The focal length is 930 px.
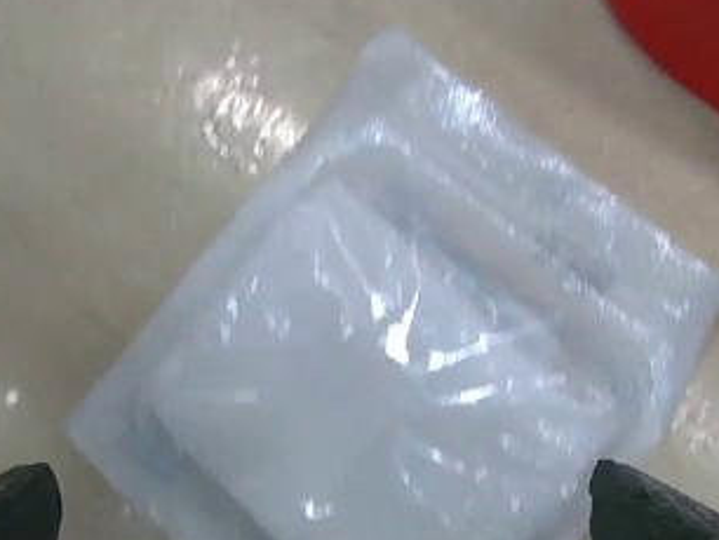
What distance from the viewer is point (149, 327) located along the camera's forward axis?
19.9cm

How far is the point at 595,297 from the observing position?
18.8 cm

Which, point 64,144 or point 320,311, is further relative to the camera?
point 64,144

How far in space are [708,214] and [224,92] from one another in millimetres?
104

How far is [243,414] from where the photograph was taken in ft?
0.58

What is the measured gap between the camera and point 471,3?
7.96 inches

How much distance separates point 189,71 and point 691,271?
11.4 cm

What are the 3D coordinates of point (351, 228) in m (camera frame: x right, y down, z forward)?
(-0.002, -0.008, 0.185)

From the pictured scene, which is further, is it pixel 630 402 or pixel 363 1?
pixel 363 1

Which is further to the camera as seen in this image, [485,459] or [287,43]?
[287,43]

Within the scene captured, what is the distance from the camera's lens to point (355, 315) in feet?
0.58

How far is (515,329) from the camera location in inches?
7.05

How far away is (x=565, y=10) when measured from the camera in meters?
0.20

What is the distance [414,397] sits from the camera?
17.3cm

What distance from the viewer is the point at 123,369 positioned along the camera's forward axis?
0.650 feet

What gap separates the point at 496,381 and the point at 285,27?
0.09 m

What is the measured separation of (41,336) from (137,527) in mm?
47

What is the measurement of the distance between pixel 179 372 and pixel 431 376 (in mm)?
49

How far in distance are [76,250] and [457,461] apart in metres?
0.10

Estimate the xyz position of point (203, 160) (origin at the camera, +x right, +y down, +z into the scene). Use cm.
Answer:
(-3.4, -2.3, 20.3)

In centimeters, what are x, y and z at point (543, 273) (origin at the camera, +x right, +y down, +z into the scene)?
(3.7, 0.1, 19.1)
